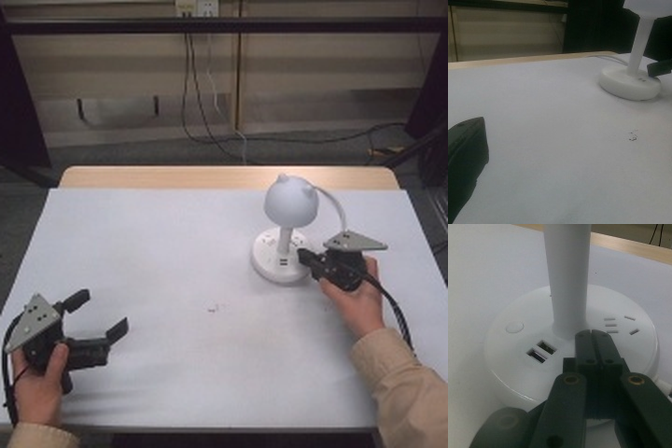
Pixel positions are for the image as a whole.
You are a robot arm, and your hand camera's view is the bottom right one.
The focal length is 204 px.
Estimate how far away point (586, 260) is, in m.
0.100
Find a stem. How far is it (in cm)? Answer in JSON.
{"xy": [566, 275], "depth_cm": 10.0}
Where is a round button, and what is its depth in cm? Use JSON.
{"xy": [514, 328], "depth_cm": 13.7}
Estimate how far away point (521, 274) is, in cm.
24.7
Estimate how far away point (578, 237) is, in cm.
8.8
